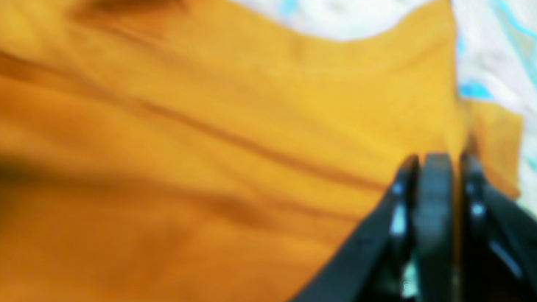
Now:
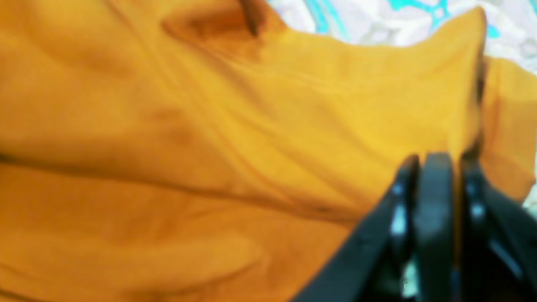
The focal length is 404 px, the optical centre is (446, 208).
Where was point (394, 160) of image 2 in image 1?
hidden
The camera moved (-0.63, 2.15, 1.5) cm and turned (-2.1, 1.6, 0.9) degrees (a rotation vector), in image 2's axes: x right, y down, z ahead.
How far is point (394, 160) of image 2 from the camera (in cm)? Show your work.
Match in image 1: hidden, so can't triangulate
Depth by eye ≈ 14.7 cm
